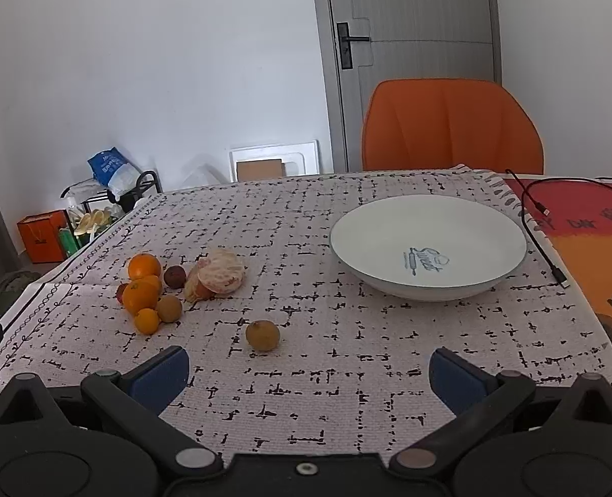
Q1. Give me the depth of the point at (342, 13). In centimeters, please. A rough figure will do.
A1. The camera is 154 centimeters from the point at (342, 13).

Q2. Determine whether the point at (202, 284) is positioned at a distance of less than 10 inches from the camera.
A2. No

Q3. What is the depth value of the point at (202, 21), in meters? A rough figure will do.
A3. Around 1.62 meters.

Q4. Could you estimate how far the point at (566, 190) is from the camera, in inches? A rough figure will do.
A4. Around 22 inches.

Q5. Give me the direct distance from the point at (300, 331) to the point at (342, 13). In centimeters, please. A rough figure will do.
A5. Close to 172 centimeters.

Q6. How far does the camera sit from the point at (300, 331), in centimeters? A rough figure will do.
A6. The point at (300, 331) sits about 32 centimeters away.

